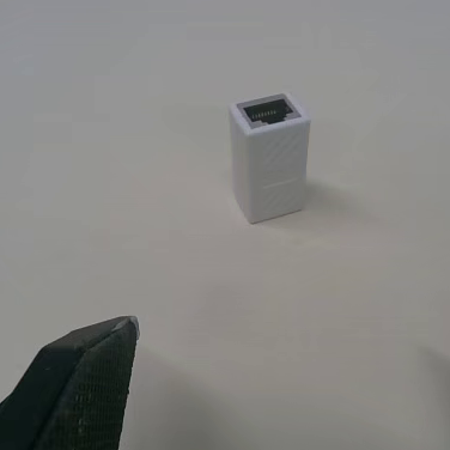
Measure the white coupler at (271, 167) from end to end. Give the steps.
Real span ≈ 3.9 cm
Edges: (268, 96), (274, 217)
Apparent span = √((274 − 268)² + (217 − 96)²) = 121 px
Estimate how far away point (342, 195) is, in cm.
16.5
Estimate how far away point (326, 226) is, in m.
0.16
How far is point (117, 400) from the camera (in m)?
0.09
